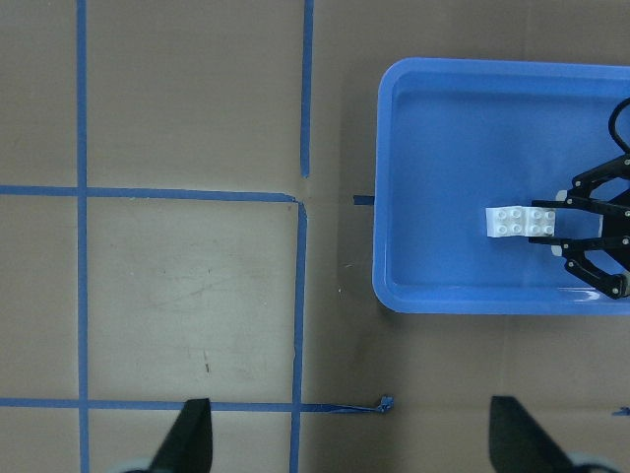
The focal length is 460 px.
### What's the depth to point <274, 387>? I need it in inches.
20.6 inches.

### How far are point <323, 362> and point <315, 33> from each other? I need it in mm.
363 millimetres.

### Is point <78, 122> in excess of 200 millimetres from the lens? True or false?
True.

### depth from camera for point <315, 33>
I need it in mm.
492 millimetres.

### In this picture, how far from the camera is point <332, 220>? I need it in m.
0.510 metres.

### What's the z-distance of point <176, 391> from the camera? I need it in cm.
52.1 centimetres.

